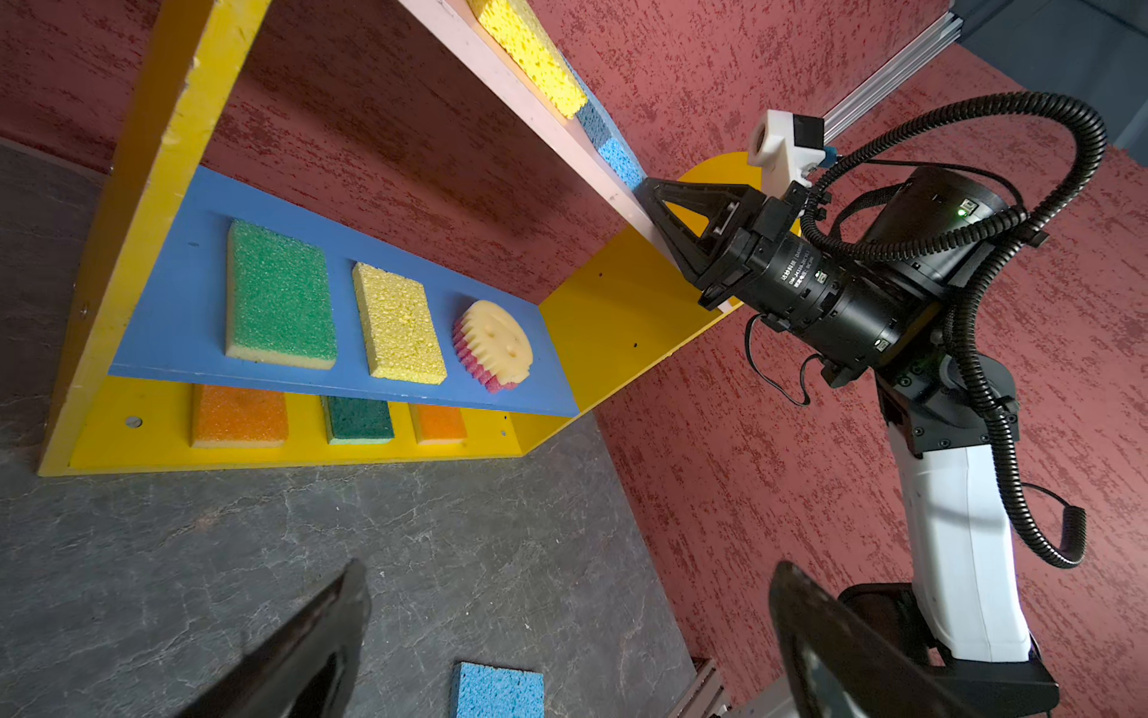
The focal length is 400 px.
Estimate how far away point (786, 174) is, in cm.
30.5
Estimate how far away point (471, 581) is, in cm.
49.7
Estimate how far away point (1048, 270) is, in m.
0.61
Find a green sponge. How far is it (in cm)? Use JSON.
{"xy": [281, 320], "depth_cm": 31.1}
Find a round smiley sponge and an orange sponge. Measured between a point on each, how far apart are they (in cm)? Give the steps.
Round smiley sponge: at (492, 345), depth ≈ 47.4 cm
Orange sponge: at (237, 417), depth ≈ 37.3 cm
Offset in the image plane ≈ 22.6 cm
Depth offset = 47.4 - 37.3 = 10.1 cm
Distance = √(offset in the image plane² + depth offset²) = √(22.6² + 10.1²) = 24.8 cm
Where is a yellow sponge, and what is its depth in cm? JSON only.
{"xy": [404, 355], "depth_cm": 39.1}
